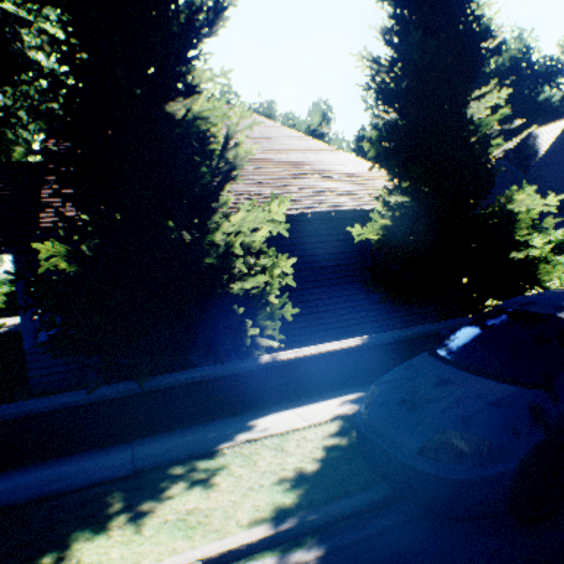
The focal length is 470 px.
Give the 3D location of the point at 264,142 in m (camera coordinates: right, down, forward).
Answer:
(-0.48, -4.36, 14.72)

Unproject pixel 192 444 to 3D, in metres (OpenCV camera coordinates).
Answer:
(-1.14, 2.15, 6.45)

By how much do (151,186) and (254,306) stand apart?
2.44 metres

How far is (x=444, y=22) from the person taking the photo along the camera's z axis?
9995mm

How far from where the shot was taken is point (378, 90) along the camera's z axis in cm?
1077

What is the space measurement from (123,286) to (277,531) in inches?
214

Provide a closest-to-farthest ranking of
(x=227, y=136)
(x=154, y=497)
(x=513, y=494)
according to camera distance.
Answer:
(x=513, y=494) < (x=154, y=497) < (x=227, y=136)

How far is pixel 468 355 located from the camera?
4.92 m

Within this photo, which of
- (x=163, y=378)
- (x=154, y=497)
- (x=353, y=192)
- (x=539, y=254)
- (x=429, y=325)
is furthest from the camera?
(x=353, y=192)

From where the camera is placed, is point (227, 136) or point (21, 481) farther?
point (227, 136)

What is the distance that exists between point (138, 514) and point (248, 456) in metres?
1.40

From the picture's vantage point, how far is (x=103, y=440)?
700 cm

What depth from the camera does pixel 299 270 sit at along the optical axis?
12.2 metres

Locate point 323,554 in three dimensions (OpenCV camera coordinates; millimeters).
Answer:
(360, 2258, 3927)

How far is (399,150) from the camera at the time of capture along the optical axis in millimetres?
10436

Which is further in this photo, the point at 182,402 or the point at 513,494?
the point at 182,402

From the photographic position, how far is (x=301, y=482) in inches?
195

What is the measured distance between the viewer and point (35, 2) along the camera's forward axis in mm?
7703

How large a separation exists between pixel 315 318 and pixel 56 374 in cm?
607

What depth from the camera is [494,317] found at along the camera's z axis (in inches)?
208

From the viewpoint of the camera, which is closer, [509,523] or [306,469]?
[509,523]

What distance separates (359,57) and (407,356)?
21.7 ft

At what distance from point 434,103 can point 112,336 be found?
794 centimetres
